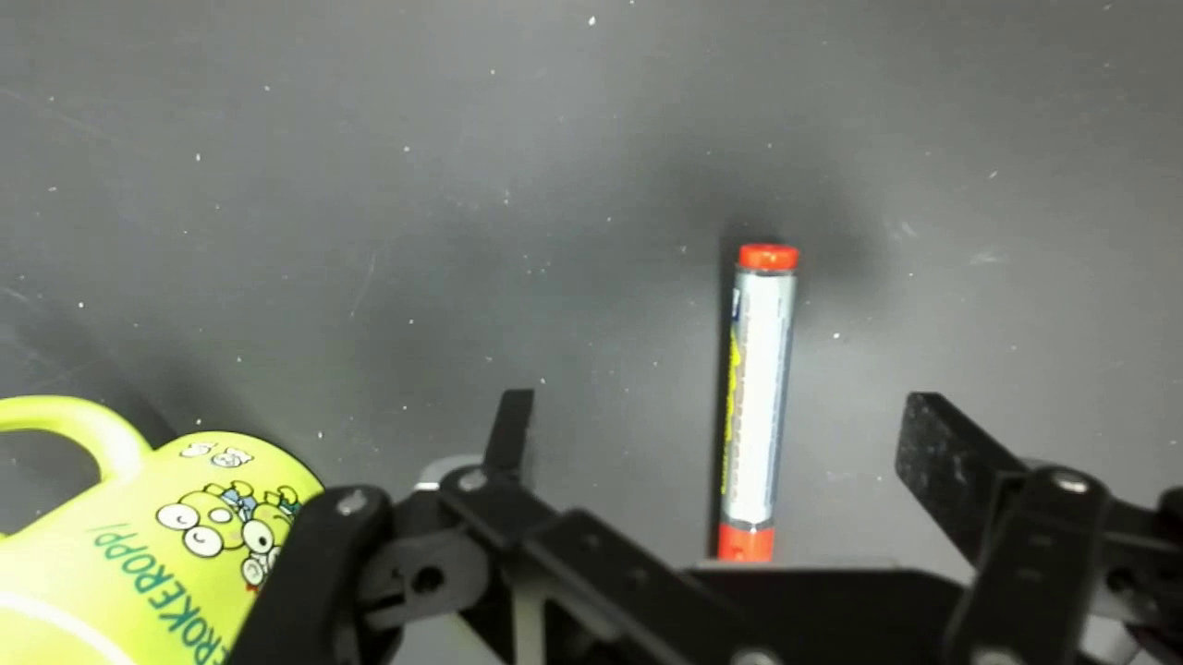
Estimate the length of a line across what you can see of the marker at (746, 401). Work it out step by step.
Actual size ≈ 1.8 cm
Edges: (725, 400), (783, 405)
Size in the image = sqrt((783 - 725)^2 + (405 - 400)^2) = 58 px
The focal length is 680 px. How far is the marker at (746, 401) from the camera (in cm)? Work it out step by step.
Distance = focal length * actual size / size in the image = 680 * 1.8 / 58 = 21.1 cm
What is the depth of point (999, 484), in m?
0.124
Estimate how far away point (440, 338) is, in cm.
23.3
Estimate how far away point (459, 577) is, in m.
0.116
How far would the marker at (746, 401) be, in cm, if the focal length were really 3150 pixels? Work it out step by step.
Distance = focal length * actual size / size in the image = 3150 * 1.8 / 58 = 97.8 cm
